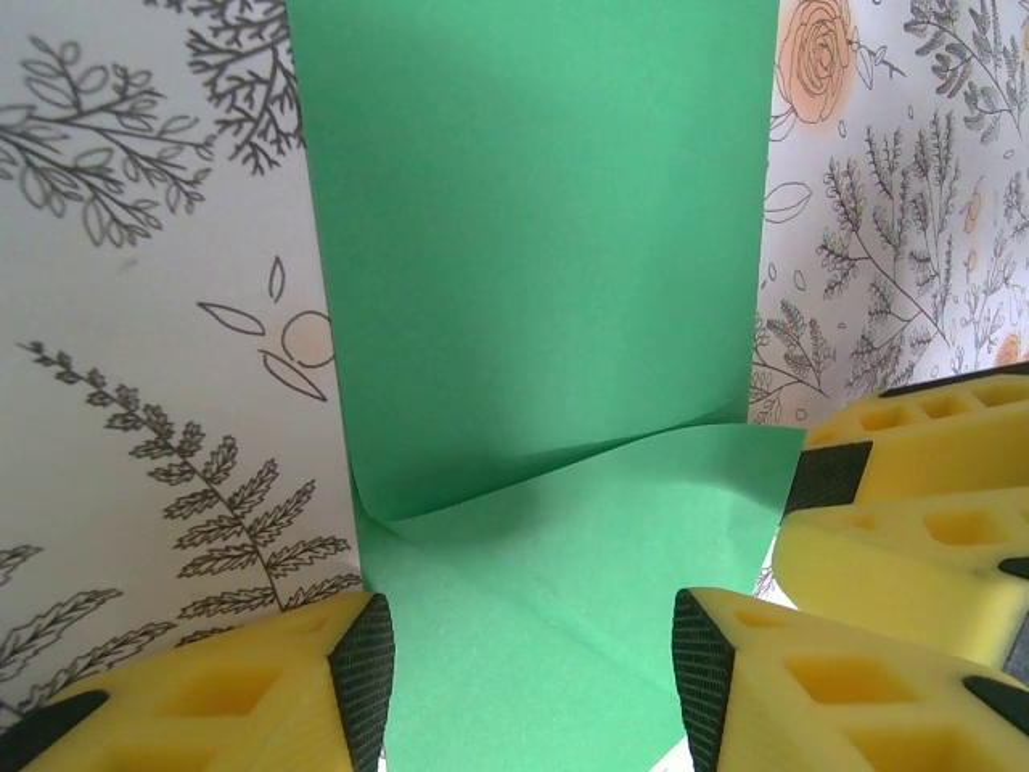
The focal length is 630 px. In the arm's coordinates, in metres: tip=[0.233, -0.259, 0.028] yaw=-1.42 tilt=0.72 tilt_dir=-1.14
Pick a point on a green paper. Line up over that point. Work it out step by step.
Green paper: at (537, 169)
Spot straight below the gripper: (476, 577)
Error right in the picture ≈ 0.014 m
Error up in the picture ≈ 0.065 m
Picture right, in the arm's axes = (cos(yaw), sin(yaw)) = (cos(-1.42), sin(-1.42)) = (0.150, -0.989)
Picture up, in the arm's axes = (-sin(yaw), cos(yaw)) = (0.989, 0.150)
Move = error right × picture right + error up × picture up = 0.014 × (0.150, -0.989) + 0.065 × (0.989, 0.150) = (0.066, -0.004) m
Goal = tip + move = (0.233, -0.259) + (0.066, -0.004) = (0.299, -0.263) m
Distance to move = √(0.066² + (-0.004)²) = 0.066 m
Already lined up (within 0.02 m)? 0.066 ≥ 0.02, so no
